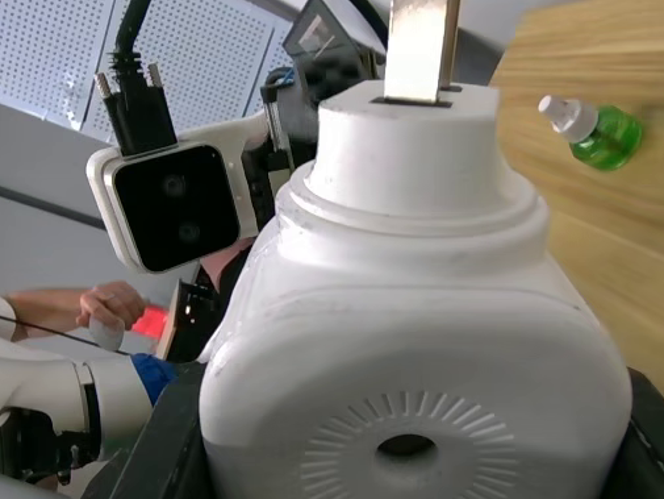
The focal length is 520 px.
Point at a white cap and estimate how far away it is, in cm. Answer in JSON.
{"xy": [573, 119], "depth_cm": 37.5}
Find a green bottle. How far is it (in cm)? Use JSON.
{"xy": [602, 136], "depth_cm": 38.3}
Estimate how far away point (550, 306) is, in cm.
6.1
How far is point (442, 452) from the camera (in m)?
0.071
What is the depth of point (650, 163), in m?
0.372
